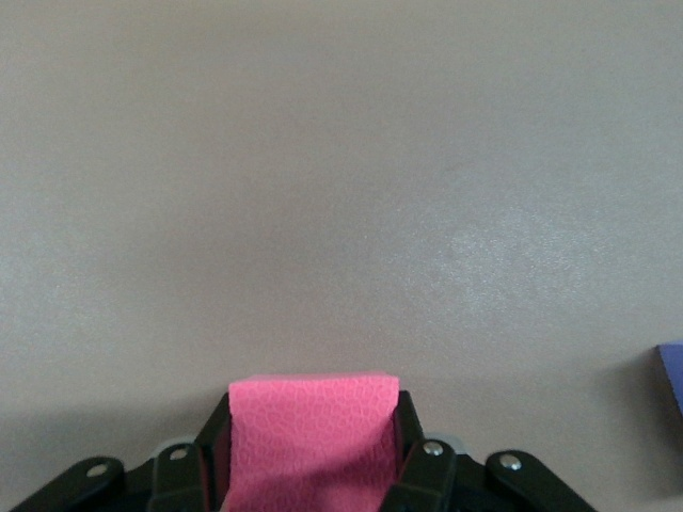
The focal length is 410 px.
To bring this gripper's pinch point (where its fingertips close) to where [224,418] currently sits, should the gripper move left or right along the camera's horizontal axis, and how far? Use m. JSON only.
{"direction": "left", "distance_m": 0.029}

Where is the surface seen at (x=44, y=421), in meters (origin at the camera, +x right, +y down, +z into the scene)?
(-0.141, 0.077, 0.193)

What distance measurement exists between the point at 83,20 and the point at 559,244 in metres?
0.293

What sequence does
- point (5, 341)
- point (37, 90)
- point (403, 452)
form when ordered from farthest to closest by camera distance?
point (37, 90), point (5, 341), point (403, 452)

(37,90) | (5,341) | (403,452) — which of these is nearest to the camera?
(403,452)

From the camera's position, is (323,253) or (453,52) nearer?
(323,253)

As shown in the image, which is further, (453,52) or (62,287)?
(453,52)

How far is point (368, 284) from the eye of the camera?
0.208m

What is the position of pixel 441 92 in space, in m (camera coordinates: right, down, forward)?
(0.054, -0.093, 0.230)

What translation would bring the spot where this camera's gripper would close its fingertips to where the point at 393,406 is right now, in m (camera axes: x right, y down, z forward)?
(0.028, -0.007, -0.019)

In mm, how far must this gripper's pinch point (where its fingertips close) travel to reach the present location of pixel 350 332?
48

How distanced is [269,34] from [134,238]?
13.6 centimetres

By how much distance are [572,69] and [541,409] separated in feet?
0.620

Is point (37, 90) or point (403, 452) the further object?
point (37, 90)

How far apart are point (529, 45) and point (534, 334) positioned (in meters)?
0.166

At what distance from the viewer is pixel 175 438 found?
19.2 cm

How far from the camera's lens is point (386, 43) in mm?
235

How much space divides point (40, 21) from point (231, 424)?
0.252 metres

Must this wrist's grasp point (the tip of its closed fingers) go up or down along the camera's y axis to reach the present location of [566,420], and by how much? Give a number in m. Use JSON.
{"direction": "down", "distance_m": 0.019}

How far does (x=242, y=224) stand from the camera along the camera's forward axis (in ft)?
0.698

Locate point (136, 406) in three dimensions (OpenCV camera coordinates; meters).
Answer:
(-0.099, 0.071, 0.195)

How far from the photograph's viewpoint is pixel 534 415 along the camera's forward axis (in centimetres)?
19.8

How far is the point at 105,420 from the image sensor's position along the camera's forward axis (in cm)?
19.3

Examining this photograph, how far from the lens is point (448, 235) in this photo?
0.703 ft

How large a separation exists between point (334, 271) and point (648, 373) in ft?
0.539

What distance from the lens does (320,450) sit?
0.469 feet

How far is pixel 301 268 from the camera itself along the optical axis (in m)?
0.209
